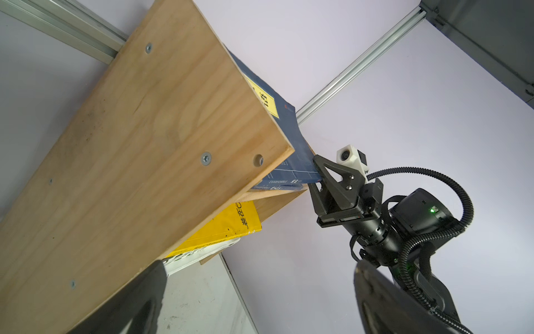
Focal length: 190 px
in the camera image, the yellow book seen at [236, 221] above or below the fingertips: above
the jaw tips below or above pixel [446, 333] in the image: above
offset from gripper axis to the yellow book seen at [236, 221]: left by 1.5in, down by 4.8in
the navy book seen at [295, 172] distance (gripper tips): 5.5in
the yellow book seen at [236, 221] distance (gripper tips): 8.3in
